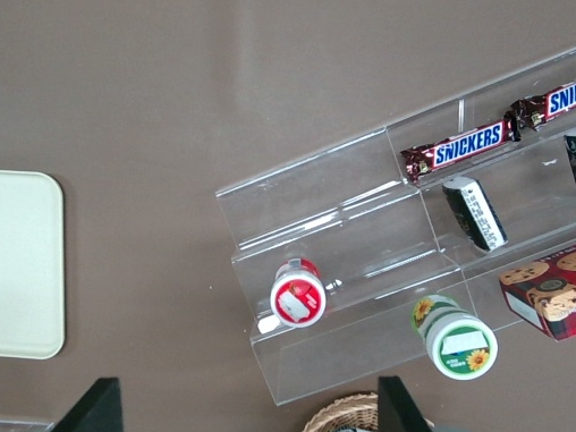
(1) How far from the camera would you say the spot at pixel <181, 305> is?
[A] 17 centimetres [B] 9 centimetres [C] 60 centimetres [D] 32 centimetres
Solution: C
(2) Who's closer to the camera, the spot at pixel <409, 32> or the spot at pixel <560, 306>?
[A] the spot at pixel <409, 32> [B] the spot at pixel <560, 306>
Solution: B
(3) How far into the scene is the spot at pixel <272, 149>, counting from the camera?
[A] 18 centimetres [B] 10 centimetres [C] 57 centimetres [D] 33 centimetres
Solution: C
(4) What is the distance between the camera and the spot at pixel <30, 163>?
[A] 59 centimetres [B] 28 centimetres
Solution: A
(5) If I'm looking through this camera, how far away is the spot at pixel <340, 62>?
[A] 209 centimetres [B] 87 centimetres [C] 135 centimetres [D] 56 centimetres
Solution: D
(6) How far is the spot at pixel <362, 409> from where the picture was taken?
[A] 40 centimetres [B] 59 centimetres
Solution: B
